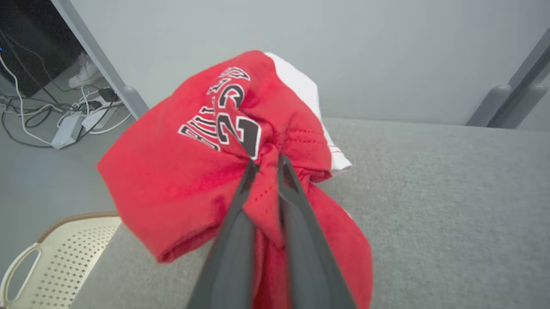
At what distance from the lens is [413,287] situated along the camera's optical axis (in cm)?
13.6

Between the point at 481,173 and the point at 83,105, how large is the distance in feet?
4.71

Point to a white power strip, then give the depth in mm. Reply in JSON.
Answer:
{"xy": [64, 133], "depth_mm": 912}

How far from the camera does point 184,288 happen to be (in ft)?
0.52

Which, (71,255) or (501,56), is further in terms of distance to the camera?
(71,255)

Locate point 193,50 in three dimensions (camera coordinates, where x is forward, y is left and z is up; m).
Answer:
(0.508, 0.199, 0.239)

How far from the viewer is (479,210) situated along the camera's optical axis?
6.43 inches

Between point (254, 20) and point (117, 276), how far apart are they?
469 millimetres

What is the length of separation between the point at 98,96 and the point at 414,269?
1353 mm

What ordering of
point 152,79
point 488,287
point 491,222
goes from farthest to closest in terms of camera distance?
1. point 152,79
2. point 491,222
3. point 488,287

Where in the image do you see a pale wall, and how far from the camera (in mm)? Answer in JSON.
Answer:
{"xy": [301, 34], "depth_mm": 439}

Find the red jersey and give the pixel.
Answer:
(172, 185)

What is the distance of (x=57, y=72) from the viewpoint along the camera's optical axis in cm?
114.6

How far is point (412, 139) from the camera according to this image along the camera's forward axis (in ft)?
0.75

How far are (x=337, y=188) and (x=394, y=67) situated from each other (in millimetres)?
398

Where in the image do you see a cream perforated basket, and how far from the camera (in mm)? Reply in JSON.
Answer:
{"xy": [64, 253], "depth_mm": 461}

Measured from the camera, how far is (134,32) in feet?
1.62

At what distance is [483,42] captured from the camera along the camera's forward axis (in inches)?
15.14

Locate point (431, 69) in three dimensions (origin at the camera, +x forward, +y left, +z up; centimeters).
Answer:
(44.5, -34.4, 17.2)

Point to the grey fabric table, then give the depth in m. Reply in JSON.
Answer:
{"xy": [429, 193], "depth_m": 0.180}

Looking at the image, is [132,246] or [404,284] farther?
[132,246]

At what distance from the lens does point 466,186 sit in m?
0.18
